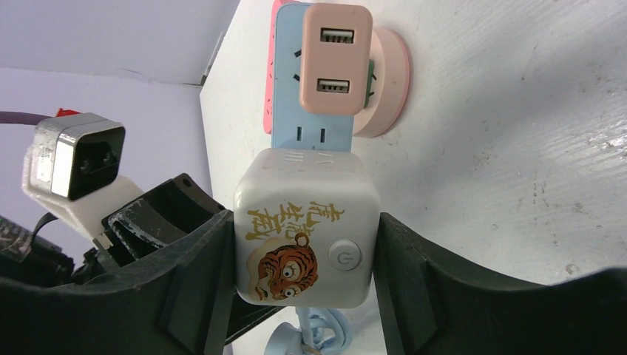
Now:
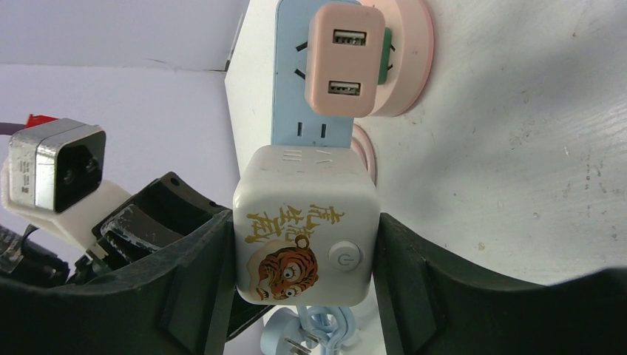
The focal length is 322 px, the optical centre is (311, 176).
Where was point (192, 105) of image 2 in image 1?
[165, 117]
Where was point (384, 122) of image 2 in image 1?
[363, 142]
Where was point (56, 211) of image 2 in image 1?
moved
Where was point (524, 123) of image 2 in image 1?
[485, 147]
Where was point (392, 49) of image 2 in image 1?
[373, 78]
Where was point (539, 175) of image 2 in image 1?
[497, 192]
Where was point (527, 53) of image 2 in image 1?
[487, 90]
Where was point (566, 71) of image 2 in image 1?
[517, 106]
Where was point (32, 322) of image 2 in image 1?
on the gripper
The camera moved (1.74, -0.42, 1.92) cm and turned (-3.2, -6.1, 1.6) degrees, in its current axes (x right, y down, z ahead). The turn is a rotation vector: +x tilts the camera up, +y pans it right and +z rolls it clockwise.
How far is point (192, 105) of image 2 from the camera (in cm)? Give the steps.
Match in image 1: (165, 117)
Lens distortion: small
Corrected for the turn = (165, 117) rotated by (3.2, 6.1, -1.6) degrees = (201, 105)
Shift in x = 201 - 192 = 9 px, too small to triangulate
Depth by eye ~ 83.9 cm
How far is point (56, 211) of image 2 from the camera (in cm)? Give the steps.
Match in image 1: it moved, so can't triangulate
Depth by eye ~ 17.2 cm
